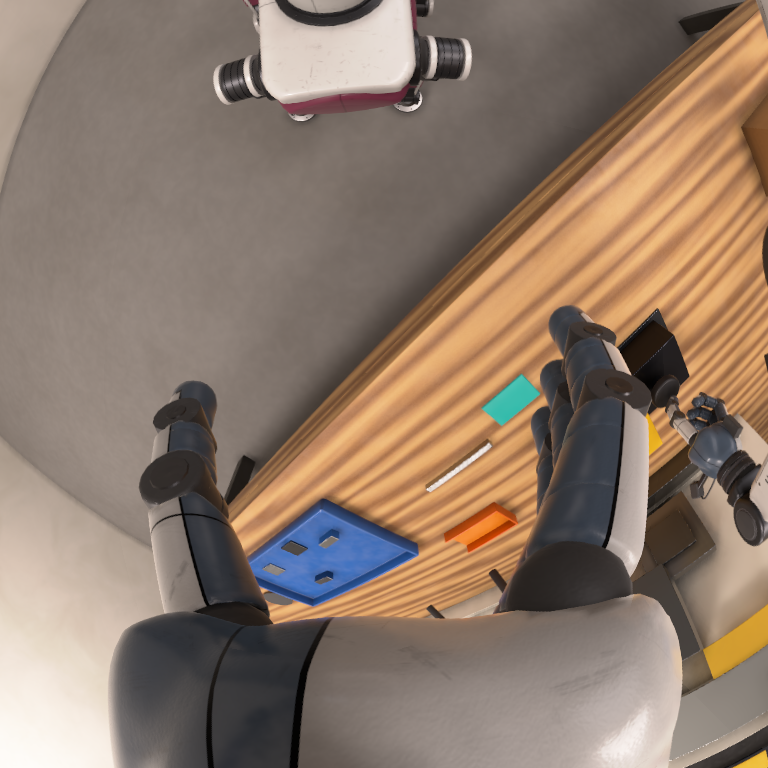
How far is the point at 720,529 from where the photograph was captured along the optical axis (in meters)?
0.53

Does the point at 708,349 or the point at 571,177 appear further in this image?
the point at 708,349

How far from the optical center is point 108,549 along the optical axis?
188.8 cm

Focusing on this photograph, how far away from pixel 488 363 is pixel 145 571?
284.7 cm

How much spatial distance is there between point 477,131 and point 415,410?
3.075 ft

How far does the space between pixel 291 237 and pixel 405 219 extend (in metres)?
0.38

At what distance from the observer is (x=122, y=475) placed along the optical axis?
1.73m

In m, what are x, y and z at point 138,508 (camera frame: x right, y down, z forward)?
(-1.650, 0.837, 1.897)

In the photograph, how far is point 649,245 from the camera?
16.71 inches

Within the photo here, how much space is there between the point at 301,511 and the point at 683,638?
0.87m

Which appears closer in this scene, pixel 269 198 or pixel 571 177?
pixel 571 177

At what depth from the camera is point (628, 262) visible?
442 mm

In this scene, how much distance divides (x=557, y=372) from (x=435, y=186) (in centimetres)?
109.1

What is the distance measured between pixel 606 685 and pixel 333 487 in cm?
69.4

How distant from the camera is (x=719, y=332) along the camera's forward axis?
501 millimetres

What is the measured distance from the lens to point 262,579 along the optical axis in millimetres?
894

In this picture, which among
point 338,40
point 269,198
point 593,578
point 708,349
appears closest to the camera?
point 593,578

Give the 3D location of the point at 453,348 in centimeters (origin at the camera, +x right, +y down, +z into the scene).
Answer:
(10.4, -5.3, 52.2)

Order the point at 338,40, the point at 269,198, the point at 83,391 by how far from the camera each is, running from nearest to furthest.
the point at 338,40, the point at 269,198, the point at 83,391

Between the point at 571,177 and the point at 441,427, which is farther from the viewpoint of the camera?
the point at 441,427

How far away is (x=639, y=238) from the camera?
42.0 centimetres

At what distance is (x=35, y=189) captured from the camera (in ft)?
2.76

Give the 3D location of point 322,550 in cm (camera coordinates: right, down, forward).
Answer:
(-15.0, 40.7, 79.7)
